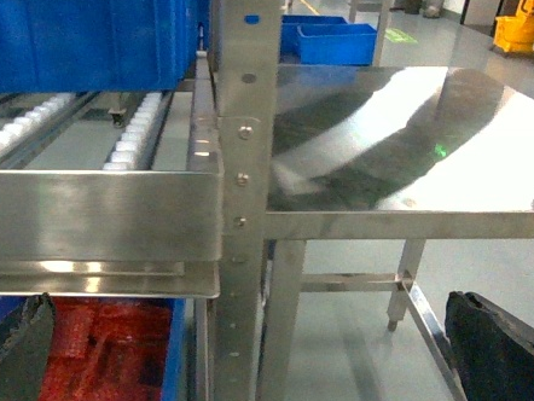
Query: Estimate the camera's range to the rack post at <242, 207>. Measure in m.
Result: 0.475 m
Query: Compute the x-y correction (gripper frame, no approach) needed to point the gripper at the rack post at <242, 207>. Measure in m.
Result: 0.024 m to the right and 0.170 m down
